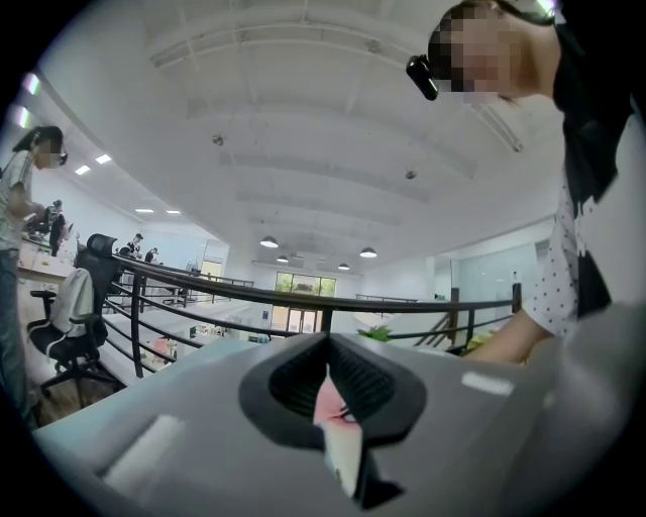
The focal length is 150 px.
Depth reading at point [330, 242]?
(1) 6.85 meters
(2) 4.72 meters
(3) 9.94 meters
(4) 3.25 meters
=> 1
If I'm looking through this camera, how far away is point [215, 211]?
(1) 6.55 meters
(2) 3.67 meters
=> 2
Give me the depth of point [270, 150].
(1) 1.47 meters
(2) 10.71 meters
(3) 2.85 meters
(4) 5.53 meters
=> 3
what depth is point [323, 161] at
(1) 5.00 meters
(2) 3.11 meters
=> 2
In this picture, how far from the camera is point [346, 241]?
(1) 9.83 meters
(2) 6.71 meters
=> 2
Along the viewing direction, how far away is point [334, 159]?
(1) 1.51 meters
(2) 3.01 meters
=> 2
